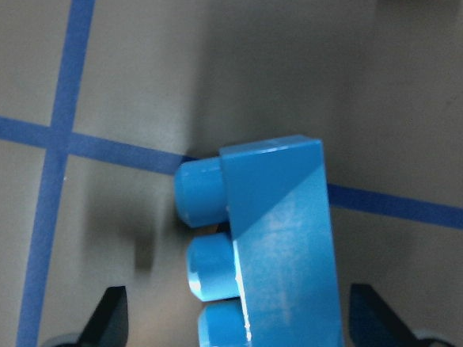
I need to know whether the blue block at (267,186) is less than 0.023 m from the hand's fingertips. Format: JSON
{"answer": false}
